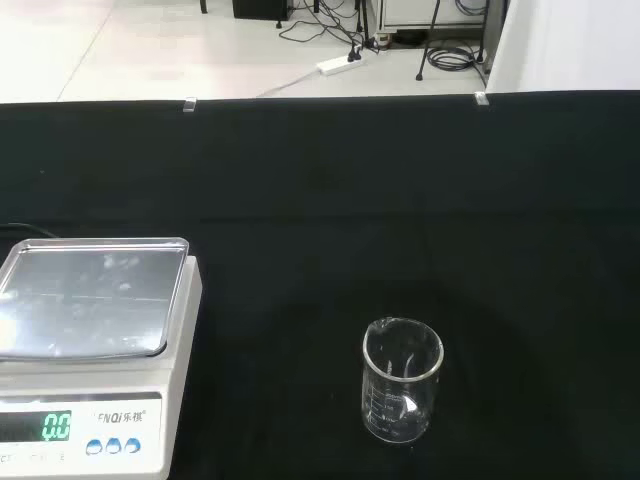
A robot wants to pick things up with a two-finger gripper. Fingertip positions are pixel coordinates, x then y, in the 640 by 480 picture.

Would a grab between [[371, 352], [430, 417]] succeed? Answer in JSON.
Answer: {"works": false, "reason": "finger_hits_object"}

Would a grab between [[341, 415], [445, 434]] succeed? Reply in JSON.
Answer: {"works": false, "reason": "misses"}

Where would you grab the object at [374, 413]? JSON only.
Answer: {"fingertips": [[350, 358], [451, 376]]}

